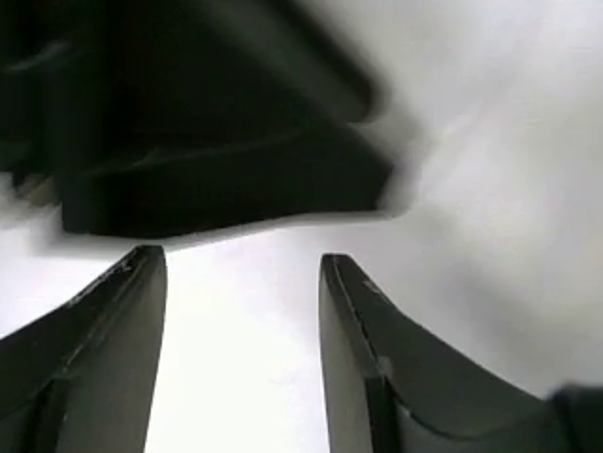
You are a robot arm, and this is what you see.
point (528, 240) distance from viewpoint: 22.0cm
farther from camera (the clothing located at (573, 4) vs point (394, 401)): the clothing located at (573, 4)
depth to point (210, 295): 29.9cm
straight-line distance the clothing located at (573, 4) to point (394, 401): 15.5cm
